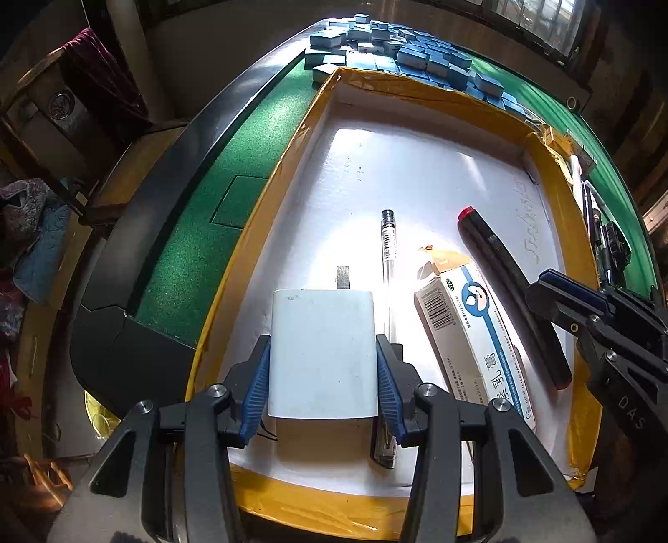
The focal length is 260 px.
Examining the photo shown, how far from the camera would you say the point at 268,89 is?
0.247 metres

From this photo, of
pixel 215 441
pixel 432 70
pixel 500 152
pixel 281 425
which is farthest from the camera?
pixel 432 70

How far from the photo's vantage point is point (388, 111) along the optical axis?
21.0 centimetres

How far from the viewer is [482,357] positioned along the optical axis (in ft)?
0.346

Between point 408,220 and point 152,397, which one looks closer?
point 152,397

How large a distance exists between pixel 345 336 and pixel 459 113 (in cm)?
24.1

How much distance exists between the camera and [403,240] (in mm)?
154

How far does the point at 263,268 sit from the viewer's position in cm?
14.3

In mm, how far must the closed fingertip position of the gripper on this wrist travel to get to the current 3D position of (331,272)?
38

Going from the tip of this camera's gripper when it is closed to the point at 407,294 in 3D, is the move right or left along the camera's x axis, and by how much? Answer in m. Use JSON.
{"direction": "right", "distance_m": 0.049}

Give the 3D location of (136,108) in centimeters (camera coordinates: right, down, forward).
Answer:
(-66.9, -60.0, 59.8)

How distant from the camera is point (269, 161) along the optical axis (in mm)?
194

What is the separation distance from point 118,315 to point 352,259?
16.2 cm

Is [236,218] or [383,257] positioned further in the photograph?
[236,218]

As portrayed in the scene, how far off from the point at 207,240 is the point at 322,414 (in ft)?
0.439

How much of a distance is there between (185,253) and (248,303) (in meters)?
0.067

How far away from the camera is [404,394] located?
7.5 centimetres

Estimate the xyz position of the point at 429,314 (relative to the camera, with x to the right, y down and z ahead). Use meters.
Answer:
(0.057, 0.021, 0.128)

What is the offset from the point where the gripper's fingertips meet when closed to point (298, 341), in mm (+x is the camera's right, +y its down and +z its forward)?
(-9, -8, -29)

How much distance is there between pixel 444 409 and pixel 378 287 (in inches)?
3.26

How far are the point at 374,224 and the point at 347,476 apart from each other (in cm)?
14.6

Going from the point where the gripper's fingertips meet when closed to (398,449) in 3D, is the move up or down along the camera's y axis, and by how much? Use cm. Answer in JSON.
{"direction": "down", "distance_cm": 5.4}

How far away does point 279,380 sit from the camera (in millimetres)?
95

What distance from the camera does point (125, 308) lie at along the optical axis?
137 millimetres

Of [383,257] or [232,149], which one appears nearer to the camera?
[383,257]

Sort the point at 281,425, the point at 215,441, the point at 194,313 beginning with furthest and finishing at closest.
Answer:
the point at 194,313, the point at 281,425, the point at 215,441

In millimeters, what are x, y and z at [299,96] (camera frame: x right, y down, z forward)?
(-25, -202, 241)
